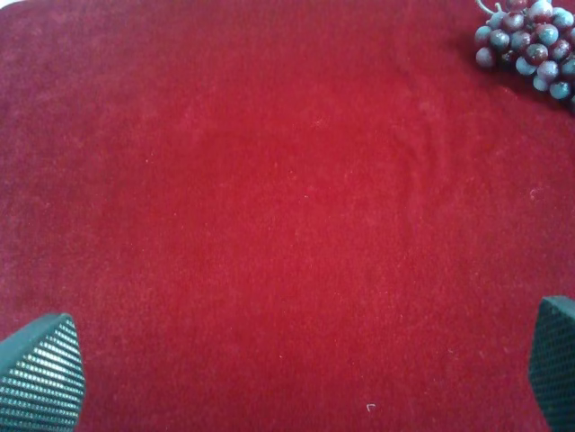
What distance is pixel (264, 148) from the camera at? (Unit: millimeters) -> approx. 475mm
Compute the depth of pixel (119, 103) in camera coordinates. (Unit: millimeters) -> approx. 509mm
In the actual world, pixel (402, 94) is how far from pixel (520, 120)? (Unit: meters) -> approx. 0.104m
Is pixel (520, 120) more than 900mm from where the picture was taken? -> no
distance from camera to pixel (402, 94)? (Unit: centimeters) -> approx. 50.4cm
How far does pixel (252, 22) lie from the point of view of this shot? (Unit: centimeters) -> approx. 57.0cm
